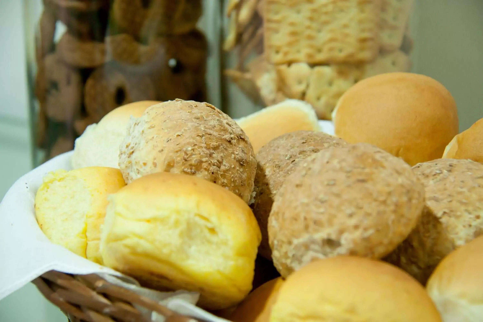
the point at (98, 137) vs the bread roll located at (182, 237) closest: The bread roll located at (182, 237).
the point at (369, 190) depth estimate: 305 mm.
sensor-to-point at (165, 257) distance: 304 mm.
